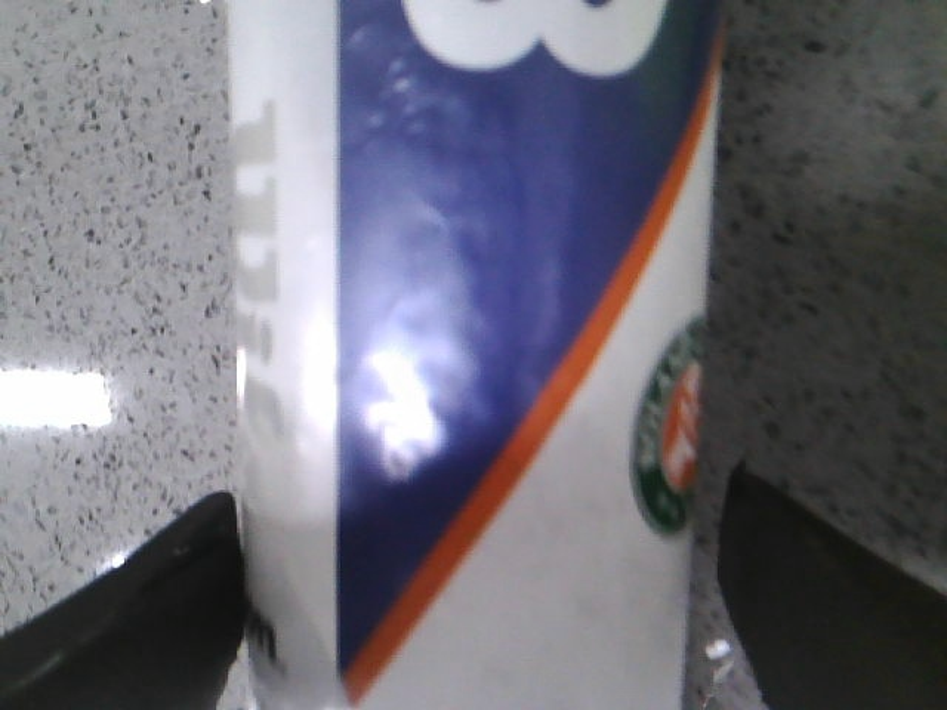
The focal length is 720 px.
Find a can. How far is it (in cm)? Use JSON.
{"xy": [475, 178], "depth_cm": 7.4}
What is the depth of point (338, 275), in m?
0.075
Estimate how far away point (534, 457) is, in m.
0.080
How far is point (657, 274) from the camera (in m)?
0.083
